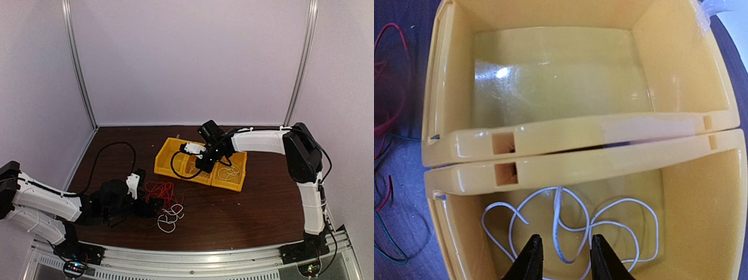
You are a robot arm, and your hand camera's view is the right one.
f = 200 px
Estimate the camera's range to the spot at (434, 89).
~93 mm

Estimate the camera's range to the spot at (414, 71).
~129 mm

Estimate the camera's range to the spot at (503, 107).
~137 mm

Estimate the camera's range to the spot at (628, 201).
~143 mm

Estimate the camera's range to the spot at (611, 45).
~159 mm

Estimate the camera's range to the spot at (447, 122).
~91 mm

